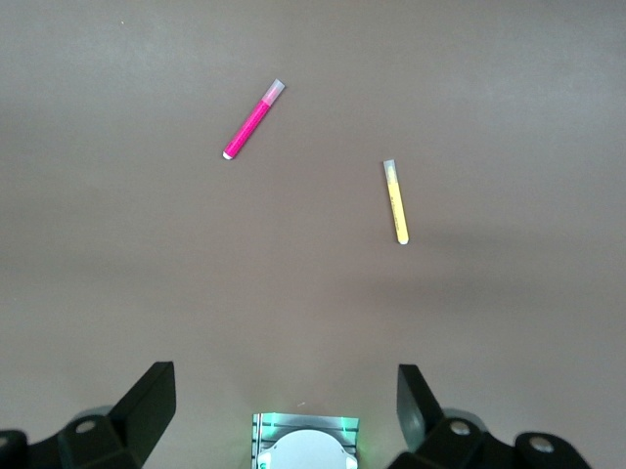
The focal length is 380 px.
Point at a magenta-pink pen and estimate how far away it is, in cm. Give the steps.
Pixel: (259, 111)
Edges: (226, 158), (280, 82)
Size in the image = √((280 - 226)² + (158 - 82)²) = 93 px
Real size ≈ 13.2 cm
Depth = focal length × real size / size in the image = 380 × 13.2 / 93 = 53.9 cm
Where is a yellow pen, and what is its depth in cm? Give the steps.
Pixel: (389, 165)
Edges: (388, 161), (404, 243)
Size in the image = √((404 - 388)² + (243 - 161)²) = 84 px
Real size ≈ 13.0 cm
Depth = focal length × real size / size in the image = 380 × 13.0 / 84 = 58.8 cm
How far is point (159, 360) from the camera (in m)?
0.659
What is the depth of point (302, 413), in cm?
69.5
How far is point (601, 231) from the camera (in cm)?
60.1
